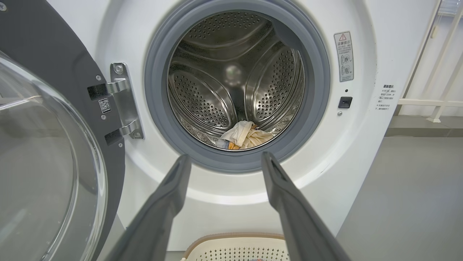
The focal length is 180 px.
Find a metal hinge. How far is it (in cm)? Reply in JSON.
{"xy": [119, 87], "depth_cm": 28.5}
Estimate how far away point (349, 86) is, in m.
0.318
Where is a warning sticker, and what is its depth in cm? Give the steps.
Position in the image: (343, 41)
Edge pixels: (342, 32), (348, 80)
Span in the image = sqrt((348 - 342)**2 + (80 - 32)**2) = 48 px
Real span ~ 8.1 cm
Distance from the camera = focal length * real span / span in the image = 180 * 8.1 / 48 = 30.4 cm
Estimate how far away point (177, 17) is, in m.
0.258
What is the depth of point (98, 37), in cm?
25.6
